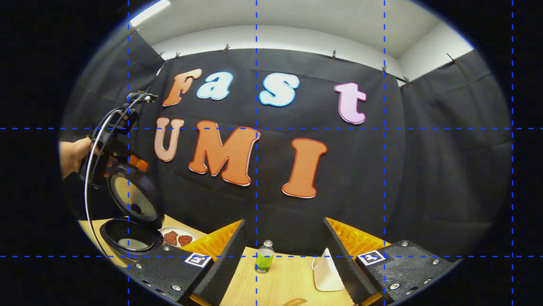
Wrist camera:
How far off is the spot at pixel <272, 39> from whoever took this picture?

113.0 centimeters

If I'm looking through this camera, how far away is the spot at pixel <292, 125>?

72.4 centimeters

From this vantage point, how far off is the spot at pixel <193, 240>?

53.9 centimeters

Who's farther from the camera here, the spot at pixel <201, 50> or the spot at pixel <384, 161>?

the spot at pixel <201, 50>

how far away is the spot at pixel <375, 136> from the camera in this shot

67.3 centimeters

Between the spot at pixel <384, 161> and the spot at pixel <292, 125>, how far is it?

53.6 centimeters

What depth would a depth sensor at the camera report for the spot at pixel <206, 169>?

74.3 centimeters

